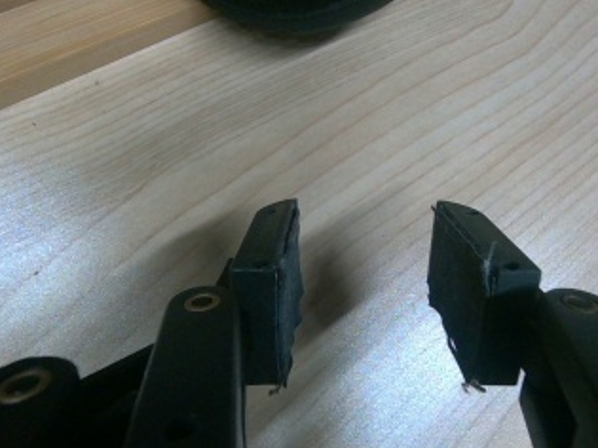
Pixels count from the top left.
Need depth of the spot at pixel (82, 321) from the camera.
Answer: 11.7 centimetres
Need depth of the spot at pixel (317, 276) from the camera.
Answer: 12.8 centimetres
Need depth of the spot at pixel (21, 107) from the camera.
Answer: 12.8 centimetres
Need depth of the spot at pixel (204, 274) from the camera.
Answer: 12.4 centimetres
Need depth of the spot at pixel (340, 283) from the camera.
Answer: 12.8 centimetres
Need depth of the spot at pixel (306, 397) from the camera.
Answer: 11.9 centimetres
